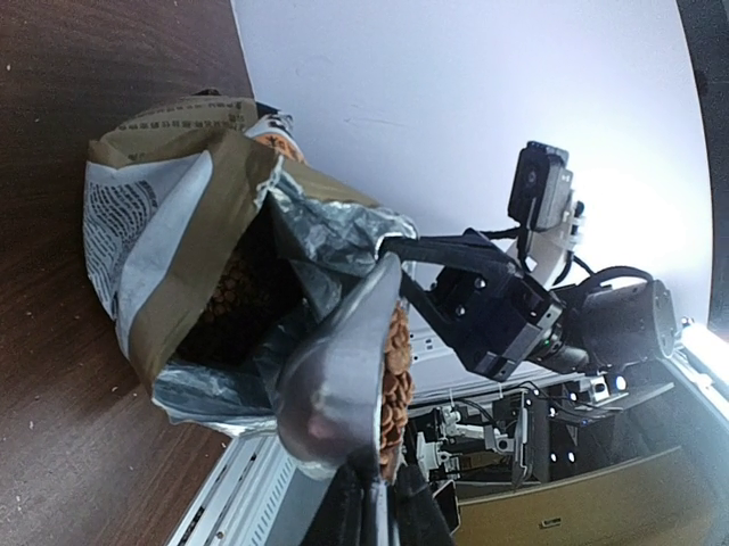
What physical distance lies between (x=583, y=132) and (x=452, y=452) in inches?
48.11

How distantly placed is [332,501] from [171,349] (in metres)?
0.093

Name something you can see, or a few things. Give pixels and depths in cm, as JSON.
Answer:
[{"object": "scoop", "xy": [343, 364], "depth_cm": 9.8}]

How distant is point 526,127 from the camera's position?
0.668 m

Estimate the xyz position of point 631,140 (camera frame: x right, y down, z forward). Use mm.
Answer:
(536, -301, 638)

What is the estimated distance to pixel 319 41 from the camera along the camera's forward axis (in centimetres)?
65.7

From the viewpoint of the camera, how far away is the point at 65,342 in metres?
0.216

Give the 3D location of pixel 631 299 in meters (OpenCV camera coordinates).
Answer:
(0.173, 0.010, 0.218)

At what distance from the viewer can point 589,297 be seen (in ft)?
0.843

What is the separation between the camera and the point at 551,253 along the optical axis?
226mm

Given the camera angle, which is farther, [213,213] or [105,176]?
[105,176]

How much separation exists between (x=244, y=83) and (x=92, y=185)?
1.820 feet

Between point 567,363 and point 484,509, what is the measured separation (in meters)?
3.052

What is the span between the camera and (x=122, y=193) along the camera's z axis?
0.165 metres

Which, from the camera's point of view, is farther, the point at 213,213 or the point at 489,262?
the point at 489,262

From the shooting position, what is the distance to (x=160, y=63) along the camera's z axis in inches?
14.64

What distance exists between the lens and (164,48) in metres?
0.381

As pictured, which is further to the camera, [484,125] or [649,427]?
[649,427]
